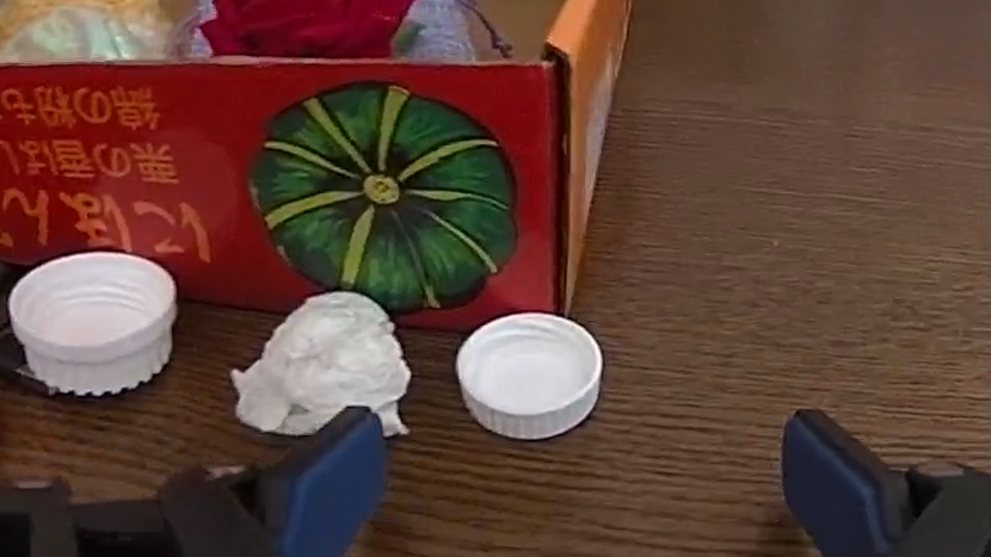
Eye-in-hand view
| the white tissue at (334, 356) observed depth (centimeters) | 17.2 |
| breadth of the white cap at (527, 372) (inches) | 1.1 |
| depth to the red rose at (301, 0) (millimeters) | 207 |
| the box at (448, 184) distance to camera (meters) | 0.177 |
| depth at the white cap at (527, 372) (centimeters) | 18.2 |
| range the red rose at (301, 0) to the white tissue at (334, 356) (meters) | 0.090 |
